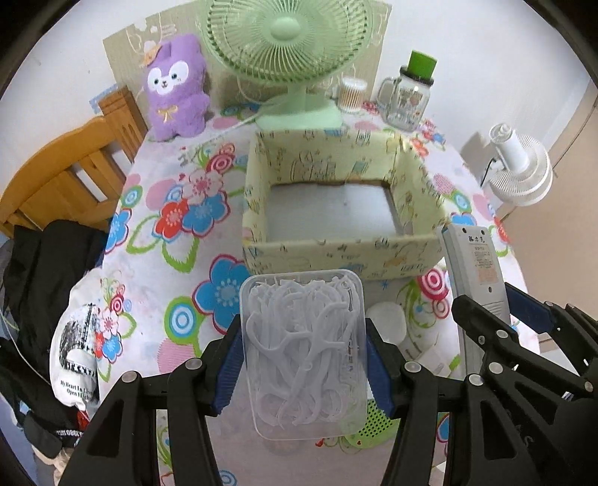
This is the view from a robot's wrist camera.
further back: the surface at [209, 379] or the surface at [154, 91]: The surface at [154, 91]
relative depth the surface at [358, 98] wrt the surface at [313, 453]: 21.1 cm
the surface at [224, 231] → the surface at [313, 453] length: 29.4 cm
dist the surface at [209, 379] to the surface at [358, 98]: 53.6 cm
